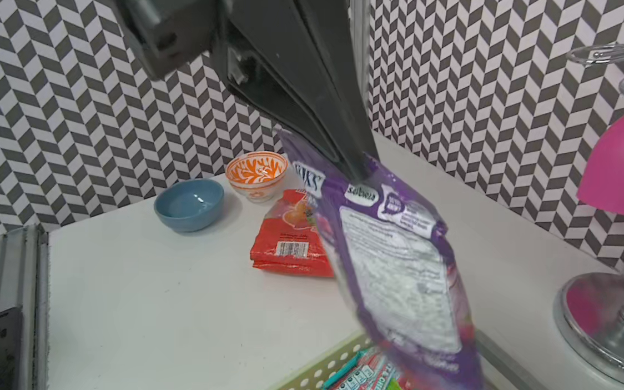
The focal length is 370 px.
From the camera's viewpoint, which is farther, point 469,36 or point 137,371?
point 469,36

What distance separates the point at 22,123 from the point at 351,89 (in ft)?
2.166

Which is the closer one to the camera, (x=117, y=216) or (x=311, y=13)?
(x=311, y=13)

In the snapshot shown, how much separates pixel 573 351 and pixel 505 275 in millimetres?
115

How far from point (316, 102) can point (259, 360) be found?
0.356m

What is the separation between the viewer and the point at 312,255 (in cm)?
51.1

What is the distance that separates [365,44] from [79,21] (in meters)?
0.545

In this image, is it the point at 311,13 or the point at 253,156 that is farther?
the point at 253,156

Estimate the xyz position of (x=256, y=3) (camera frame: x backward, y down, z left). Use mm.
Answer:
(-127, -61, 19)

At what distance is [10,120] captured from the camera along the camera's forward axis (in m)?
0.581

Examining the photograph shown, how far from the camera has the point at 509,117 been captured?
1.935 feet

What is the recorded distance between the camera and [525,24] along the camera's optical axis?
1.744ft

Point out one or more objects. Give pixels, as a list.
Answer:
- blue bowl (189, 204)

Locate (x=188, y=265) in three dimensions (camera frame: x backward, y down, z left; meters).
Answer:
(-0.554, 0.100, 0.186)

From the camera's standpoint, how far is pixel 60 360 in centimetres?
43.3

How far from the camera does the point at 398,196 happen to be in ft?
0.507

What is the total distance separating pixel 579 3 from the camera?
1.546ft

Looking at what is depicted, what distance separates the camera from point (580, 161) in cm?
51.9
